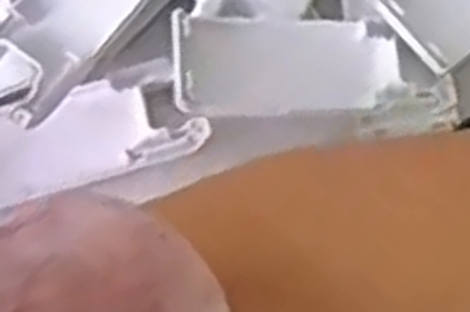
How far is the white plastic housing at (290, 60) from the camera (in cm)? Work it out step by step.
Edge pixels: (174, 65), (400, 65)
Physical span ≈ 8.5 cm
Apparent span = 400 − 174 = 226 px
Focal length ≈ 1090 px
Depth = focal length × physical span ÷ apparent span = 1090 × 8.5 ÷ 226 = 41.0 cm
